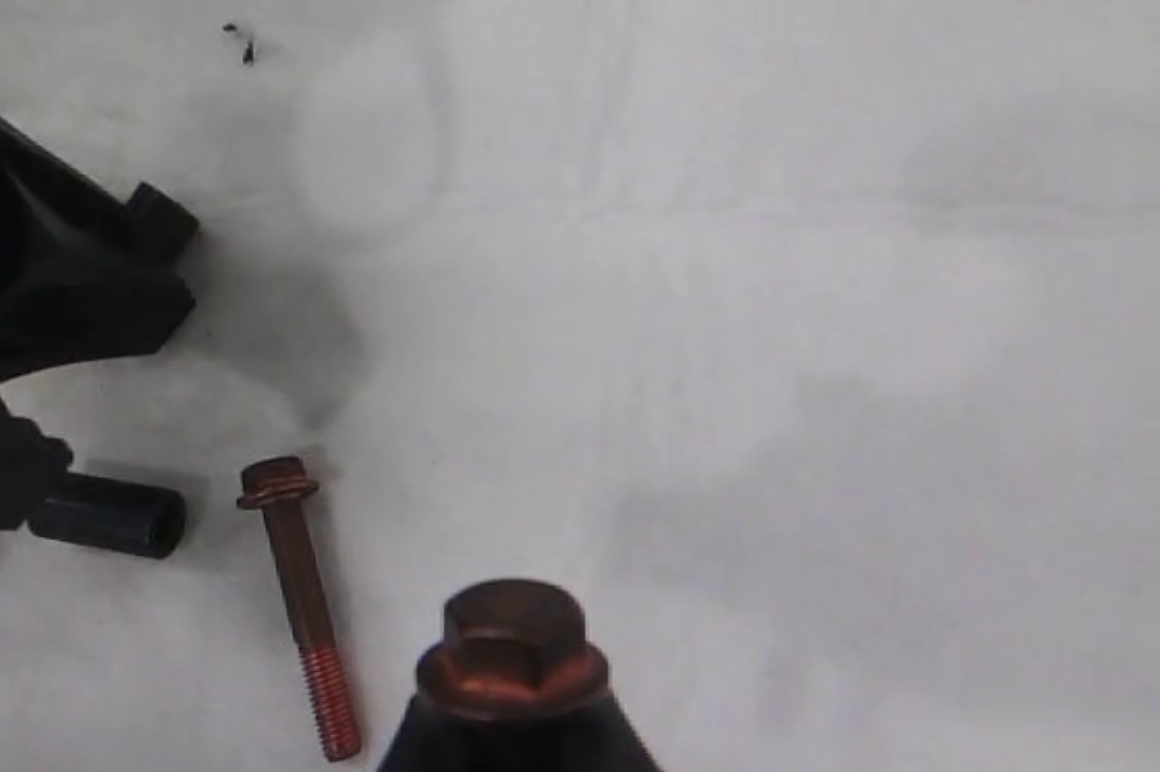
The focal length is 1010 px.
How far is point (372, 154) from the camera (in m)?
0.277
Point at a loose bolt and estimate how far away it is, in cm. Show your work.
Pixel: (304, 602)
Endpoints: (266, 461), (362, 740)
Span in pixels = √((362 − 266)² + (740 − 461)²) = 295 px
Physical span ≈ 7.3 cm
Depth = focal length × physical span ÷ span in pixels = 1010 × 7.3 ÷ 295 = 25.0 cm
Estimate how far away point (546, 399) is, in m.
0.260
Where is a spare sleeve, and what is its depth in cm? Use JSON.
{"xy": [108, 517], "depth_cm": 25.6}
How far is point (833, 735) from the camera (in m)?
0.239
